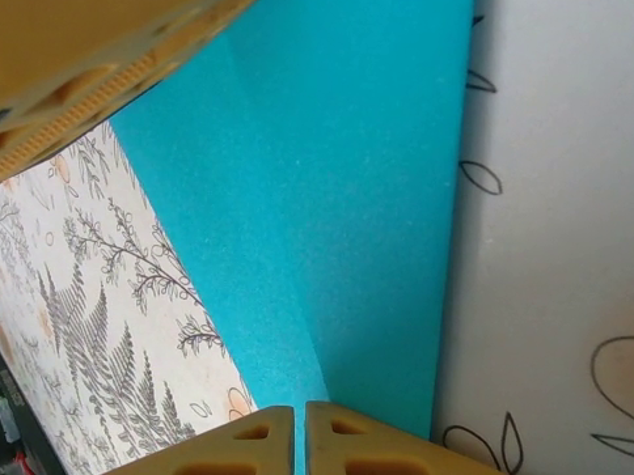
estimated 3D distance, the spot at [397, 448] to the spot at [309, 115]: 2 inches
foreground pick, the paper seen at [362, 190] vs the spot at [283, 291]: the paper seen at [362, 190]
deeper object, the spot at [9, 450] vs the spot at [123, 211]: the spot at [9, 450]
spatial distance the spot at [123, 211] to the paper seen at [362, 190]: 4 inches
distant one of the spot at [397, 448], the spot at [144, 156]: the spot at [144, 156]
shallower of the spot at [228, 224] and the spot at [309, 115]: the spot at [309, 115]
